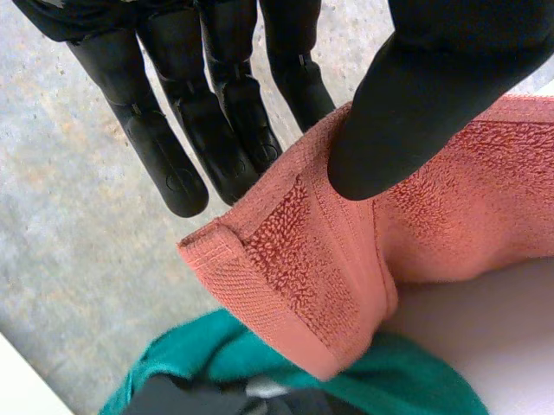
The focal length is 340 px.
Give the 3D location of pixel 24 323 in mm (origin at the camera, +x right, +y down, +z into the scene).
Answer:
(-405, 182, 539)

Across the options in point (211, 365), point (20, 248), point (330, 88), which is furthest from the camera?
point (330, 88)

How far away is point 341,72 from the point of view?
0.660 metres

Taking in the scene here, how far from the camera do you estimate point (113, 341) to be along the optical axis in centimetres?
57.1

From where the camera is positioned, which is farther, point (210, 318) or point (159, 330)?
point (159, 330)

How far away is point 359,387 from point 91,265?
1.557ft

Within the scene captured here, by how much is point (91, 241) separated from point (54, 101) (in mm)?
233

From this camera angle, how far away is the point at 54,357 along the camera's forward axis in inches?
21.68

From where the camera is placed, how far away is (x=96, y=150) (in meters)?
0.558

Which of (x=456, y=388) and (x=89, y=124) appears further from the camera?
(x=89, y=124)

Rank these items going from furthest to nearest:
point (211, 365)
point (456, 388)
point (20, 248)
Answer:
point (20, 248)
point (211, 365)
point (456, 388)

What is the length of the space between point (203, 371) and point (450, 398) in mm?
263

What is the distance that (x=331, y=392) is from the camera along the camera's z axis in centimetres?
28.8

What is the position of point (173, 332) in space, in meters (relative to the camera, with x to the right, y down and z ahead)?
(-0.133, 0.155, 0.430)

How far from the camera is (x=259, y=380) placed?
371mm

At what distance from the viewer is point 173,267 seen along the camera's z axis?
59.2 cm

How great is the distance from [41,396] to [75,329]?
4.02 inches

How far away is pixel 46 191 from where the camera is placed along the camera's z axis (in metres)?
0.541

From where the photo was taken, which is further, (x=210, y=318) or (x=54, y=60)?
(x=54, y=60)

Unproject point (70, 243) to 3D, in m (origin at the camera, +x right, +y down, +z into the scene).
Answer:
(-0.339, 0.054, 0.552)

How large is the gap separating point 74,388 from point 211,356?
1.075 ft

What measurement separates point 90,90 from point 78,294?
0.337 meters

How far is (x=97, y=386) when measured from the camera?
1.861ft
